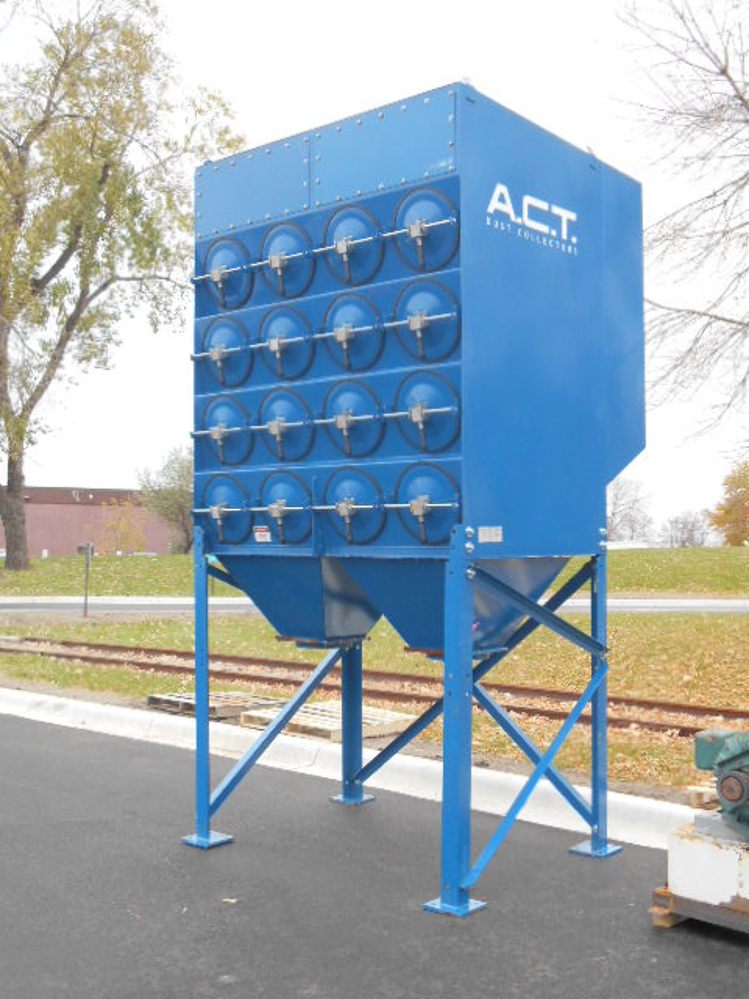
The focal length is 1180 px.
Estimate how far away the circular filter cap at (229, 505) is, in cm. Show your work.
Edges: (226, 474), (226, 545)
True size ≈ 38.7 cm
Apparent size = 545 - 474 = 71 px
Distance = focal length × true size / apparent size = 1180 × 38.7 / 71 = 643.2 cm
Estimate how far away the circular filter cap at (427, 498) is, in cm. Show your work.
Edges: (426, 462), (426, 545)
True size ≈ 39.1 cm
Apparent size = 545 - 462 = 83 px
Distance = focal length × true size / apparent size = 1180 × 39.1 / 83 = 555.9 cm
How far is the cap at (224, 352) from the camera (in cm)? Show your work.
Edges: (226, 316), (226, 388)
True size ≈ 39.5 cm
Apparent size = 388 - 316 = 72 px
Distance = focal length × true size / apparent size = 1180 × 39.5 / 72 = 647.4 cm
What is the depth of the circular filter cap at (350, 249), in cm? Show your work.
Edges: (354, 205), (354, 285)
True size ≈ 39.9 cm
Apparent size = 285 - 205 = 80 px
Distance = focal length × true size / apparent size = 1180 × 39.9 / 80 = 588.5 cm
